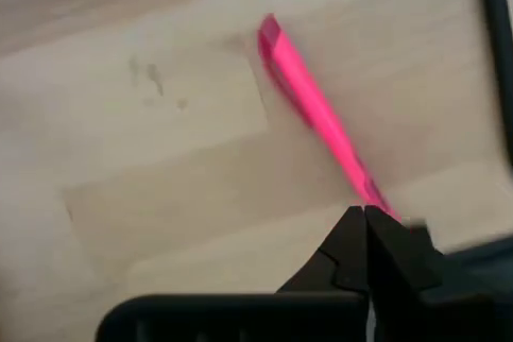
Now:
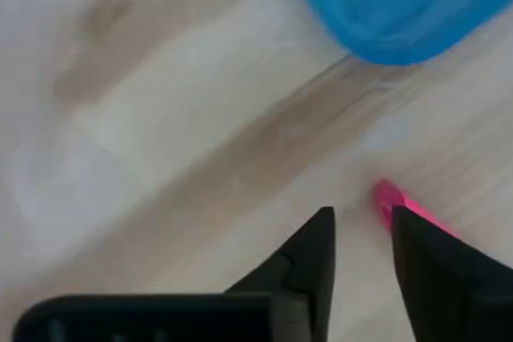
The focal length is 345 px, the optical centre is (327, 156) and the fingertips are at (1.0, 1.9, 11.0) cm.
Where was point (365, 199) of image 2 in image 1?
[256, 34]
